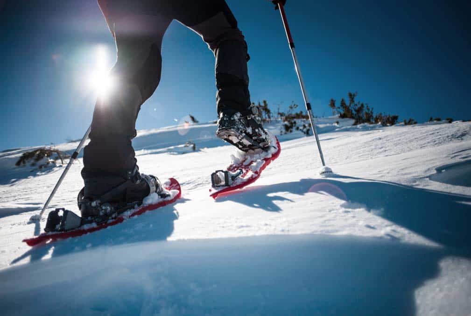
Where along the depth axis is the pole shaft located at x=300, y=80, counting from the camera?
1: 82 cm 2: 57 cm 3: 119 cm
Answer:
3
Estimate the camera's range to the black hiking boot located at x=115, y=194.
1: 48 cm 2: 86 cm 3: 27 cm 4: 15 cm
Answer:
2
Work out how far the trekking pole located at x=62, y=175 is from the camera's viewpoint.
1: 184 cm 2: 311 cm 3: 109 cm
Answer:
3
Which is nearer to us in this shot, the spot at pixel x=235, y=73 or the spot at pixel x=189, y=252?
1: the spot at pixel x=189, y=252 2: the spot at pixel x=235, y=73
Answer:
1
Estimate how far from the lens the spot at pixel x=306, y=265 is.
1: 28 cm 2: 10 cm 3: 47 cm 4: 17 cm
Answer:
3
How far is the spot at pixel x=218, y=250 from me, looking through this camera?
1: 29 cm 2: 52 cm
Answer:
2
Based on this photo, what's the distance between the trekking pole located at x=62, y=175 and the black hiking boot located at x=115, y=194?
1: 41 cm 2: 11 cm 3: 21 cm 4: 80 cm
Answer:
1
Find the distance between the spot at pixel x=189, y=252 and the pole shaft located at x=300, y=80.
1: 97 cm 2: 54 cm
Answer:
1
